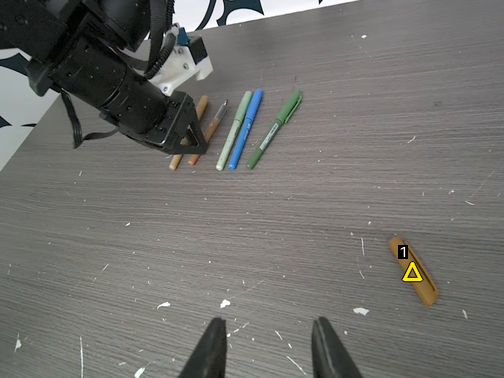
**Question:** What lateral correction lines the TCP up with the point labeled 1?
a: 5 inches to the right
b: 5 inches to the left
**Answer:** a

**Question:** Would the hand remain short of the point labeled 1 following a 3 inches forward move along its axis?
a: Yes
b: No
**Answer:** a

